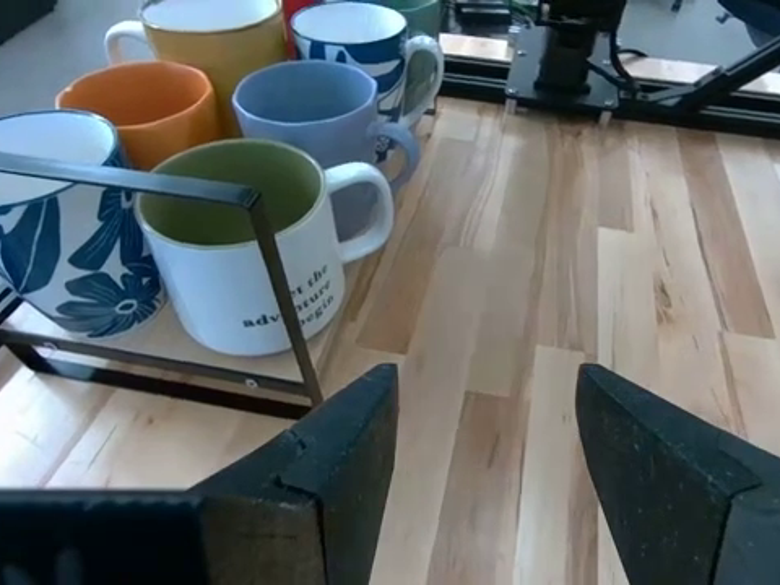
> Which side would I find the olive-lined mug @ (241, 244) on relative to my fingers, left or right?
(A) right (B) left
B
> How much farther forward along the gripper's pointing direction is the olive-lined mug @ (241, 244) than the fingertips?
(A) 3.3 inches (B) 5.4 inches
B
